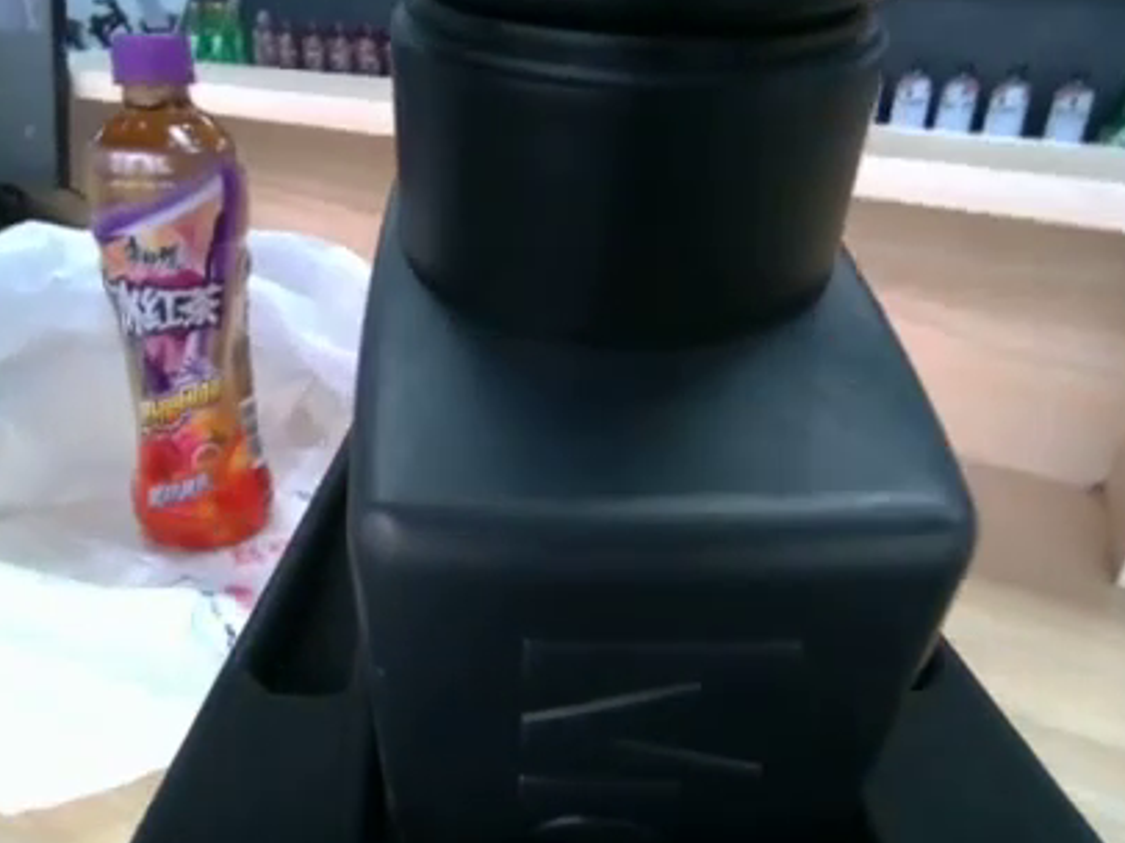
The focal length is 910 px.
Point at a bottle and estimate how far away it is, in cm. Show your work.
Location: (164, 176)
Edge pixels: (155, 34), (197, 548)
Apparent span = √((197 − 155)² + (548 − 34)²) = 516 px
True span ≈ 21.8 cm
Depth = focal length × true span ÷ apparent span = 910 × 21.8 ÷ 516 = 38.4 cm
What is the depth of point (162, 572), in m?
0.406
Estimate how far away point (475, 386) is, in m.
0.061
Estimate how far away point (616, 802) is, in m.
0.068
